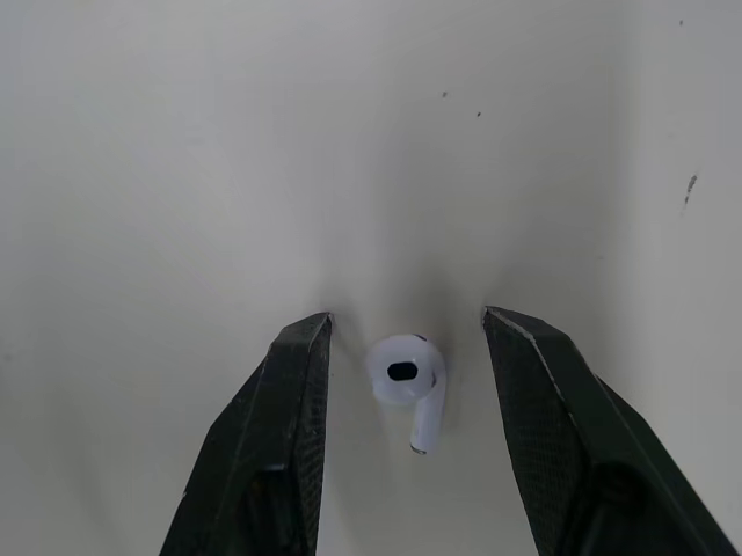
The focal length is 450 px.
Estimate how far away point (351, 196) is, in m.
0.100
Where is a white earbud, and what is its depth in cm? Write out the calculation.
Location: (406, 365)
Edges: (383, 340), (441, 422)
Size in the image = √((441 - 383)² + (422 - 340)²) = 100 px
Real size ≈ 2.5 cm
Depth = focal length × real size / size in the image = 450 × 2.5 / 100 = 11.2 cm
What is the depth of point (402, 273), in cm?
10.4
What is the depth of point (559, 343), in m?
0.074
